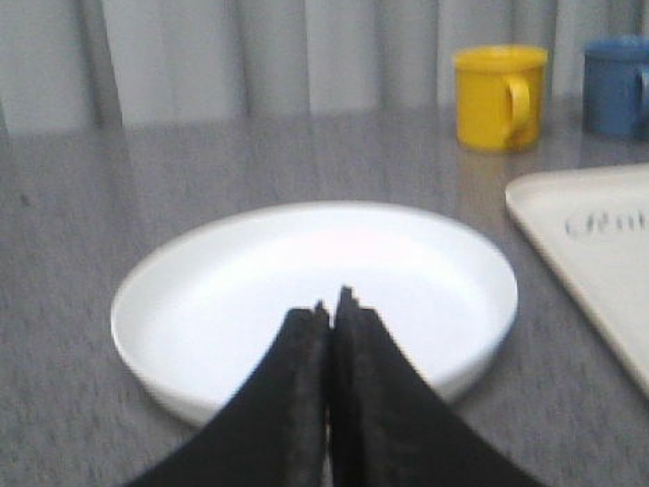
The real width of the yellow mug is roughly 6.8cm.
